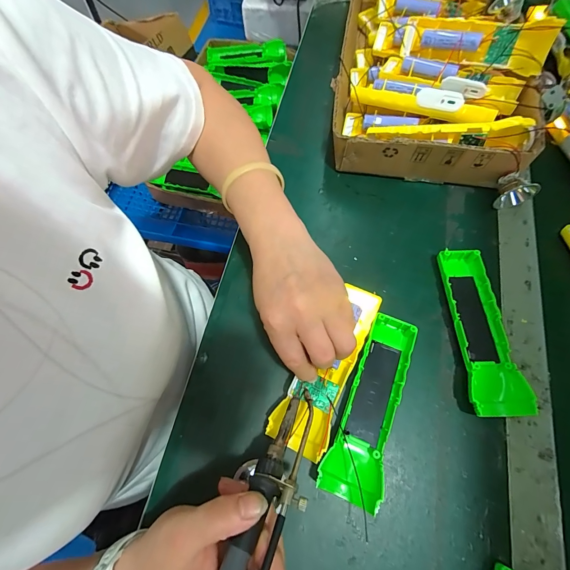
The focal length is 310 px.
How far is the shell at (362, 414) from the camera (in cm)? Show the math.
Edges: (412, 324), (344, 499)
Physical span ≈ 17.1 cm
Span in pixels = √((412 - 344)² + (499 - 324)²) = 188 px
Depth = focal length · physical span / span in pixels = 310 · 17.1 / 188 = 28.2 cm
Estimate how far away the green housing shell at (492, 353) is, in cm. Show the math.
Edges: (446, 249), (511, 417)
Physical span ≈ 17.9 cm
Span in pixels = √((511 - 446)² + (417 - 249)²) = 180 px
Depth = focal length · physical span / span in pixels = 310 · 17.9 / 180 = 30.8 cm
